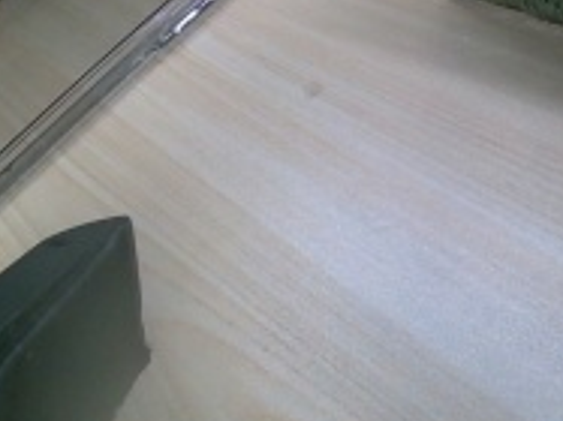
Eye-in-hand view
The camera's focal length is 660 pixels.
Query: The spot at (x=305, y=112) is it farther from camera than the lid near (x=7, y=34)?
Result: No
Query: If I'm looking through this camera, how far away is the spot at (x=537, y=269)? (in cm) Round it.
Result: 14 cm
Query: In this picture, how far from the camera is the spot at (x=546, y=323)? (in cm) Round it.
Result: 13 cm
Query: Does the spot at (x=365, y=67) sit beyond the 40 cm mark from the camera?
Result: No
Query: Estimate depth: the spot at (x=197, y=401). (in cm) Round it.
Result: 16 cm
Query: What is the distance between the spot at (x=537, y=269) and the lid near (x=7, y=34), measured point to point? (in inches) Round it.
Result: 10 in
